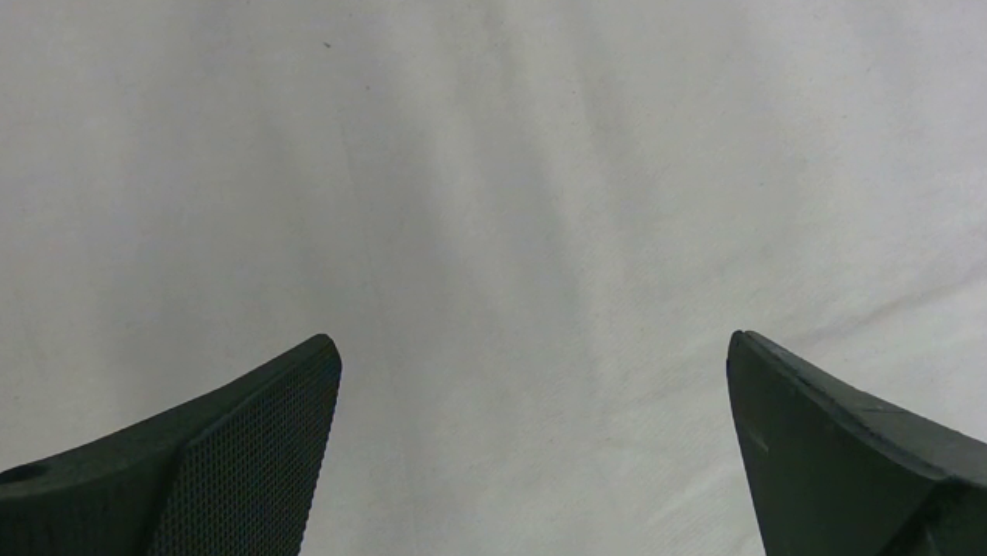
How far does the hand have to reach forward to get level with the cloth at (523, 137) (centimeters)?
12.2
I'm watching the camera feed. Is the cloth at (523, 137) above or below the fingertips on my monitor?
Above.
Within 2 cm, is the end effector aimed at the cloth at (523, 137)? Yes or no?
No.
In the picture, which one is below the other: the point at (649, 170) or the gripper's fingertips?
The gripper's fingertips.
